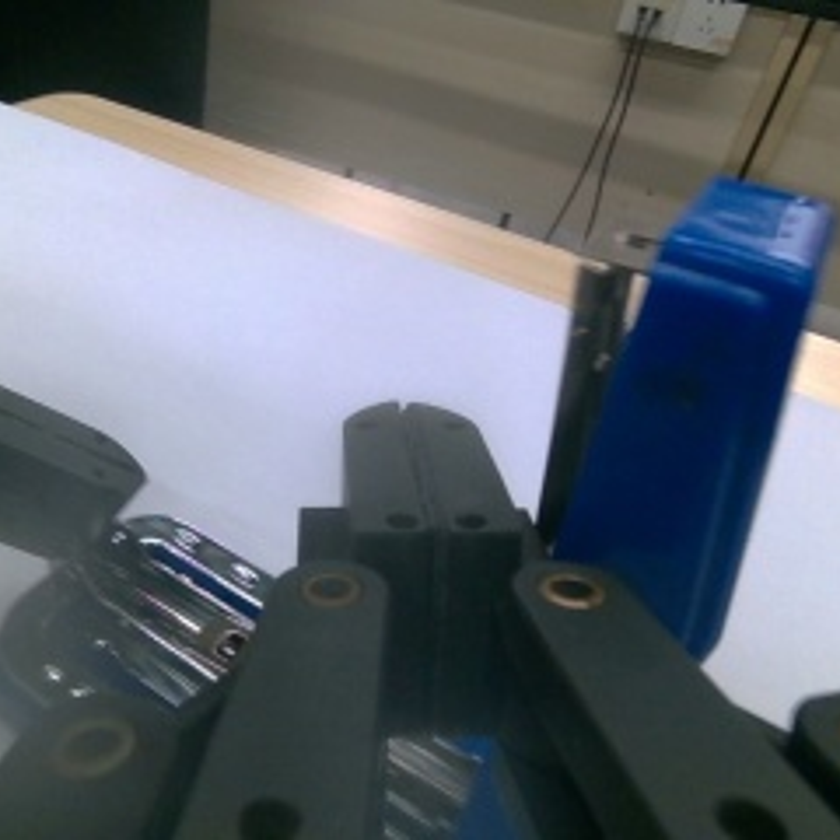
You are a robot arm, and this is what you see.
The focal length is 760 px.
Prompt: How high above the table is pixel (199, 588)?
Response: It's 1.8 centimetres up.

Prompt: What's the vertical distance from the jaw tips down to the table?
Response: The drop is 8.2 centimetres.

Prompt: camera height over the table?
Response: The camera is at 15.7 centimetres.

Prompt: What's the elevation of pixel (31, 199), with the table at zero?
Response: Its height is 0.0 centimetres.

